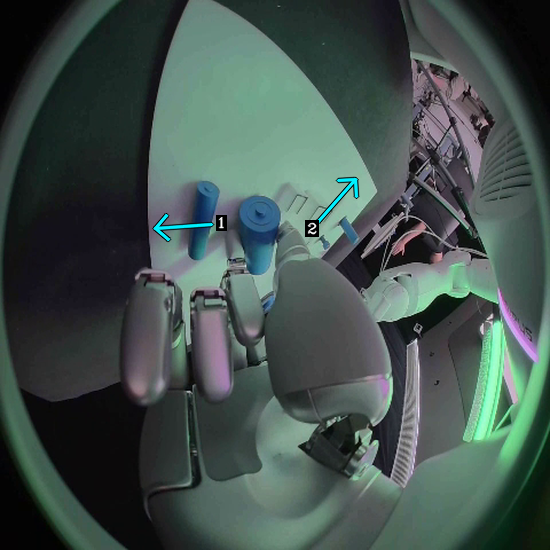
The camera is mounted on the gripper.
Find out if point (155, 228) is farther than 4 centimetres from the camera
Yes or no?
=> yes
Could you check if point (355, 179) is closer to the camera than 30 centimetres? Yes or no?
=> yes
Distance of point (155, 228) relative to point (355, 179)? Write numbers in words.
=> twenty-five centimetres
